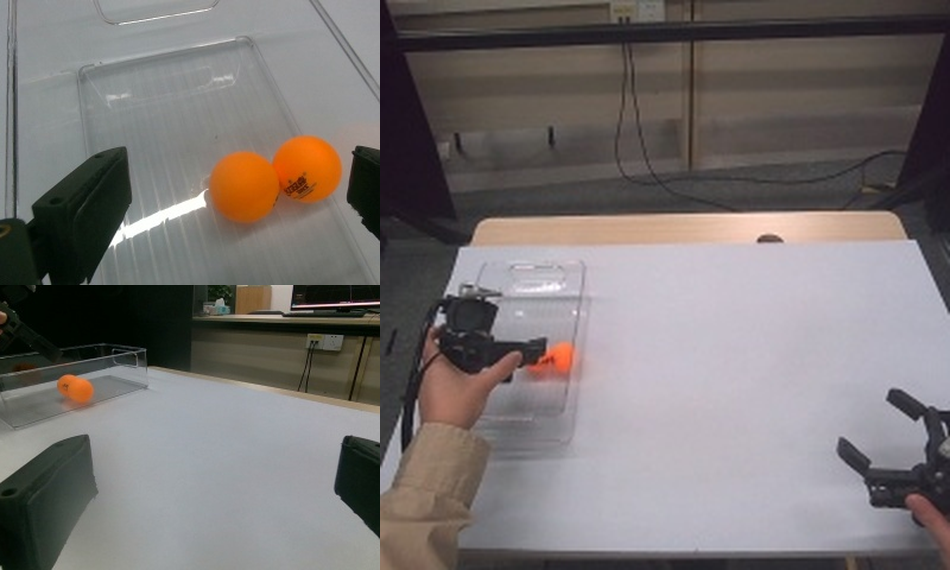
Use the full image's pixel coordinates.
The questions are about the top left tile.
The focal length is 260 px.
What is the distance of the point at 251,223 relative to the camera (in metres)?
0.166

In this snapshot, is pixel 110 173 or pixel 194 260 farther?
pixel 194 260

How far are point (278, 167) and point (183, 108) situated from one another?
89mm

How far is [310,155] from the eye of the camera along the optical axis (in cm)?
13.8

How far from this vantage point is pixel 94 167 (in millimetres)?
83

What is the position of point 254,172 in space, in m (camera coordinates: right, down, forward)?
(0.035, 0.016, 0.137)

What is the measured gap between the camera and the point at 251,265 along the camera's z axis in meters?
0.156

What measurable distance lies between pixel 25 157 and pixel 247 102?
0.166 meters

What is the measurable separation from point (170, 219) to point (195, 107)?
0.086 meters

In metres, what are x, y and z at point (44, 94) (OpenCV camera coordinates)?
(-0.112, -0.037, 0.210)

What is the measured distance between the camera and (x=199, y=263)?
0.518ft

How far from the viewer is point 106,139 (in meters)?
0.194

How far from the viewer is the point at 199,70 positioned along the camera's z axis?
0.217 meters

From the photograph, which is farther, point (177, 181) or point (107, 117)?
point (107, 117)

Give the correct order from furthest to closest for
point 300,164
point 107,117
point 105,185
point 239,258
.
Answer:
point 107,117
point 239,258
point 300,164
point 105,185

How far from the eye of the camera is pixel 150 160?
0.610 ft

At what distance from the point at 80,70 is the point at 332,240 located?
8.96 inches
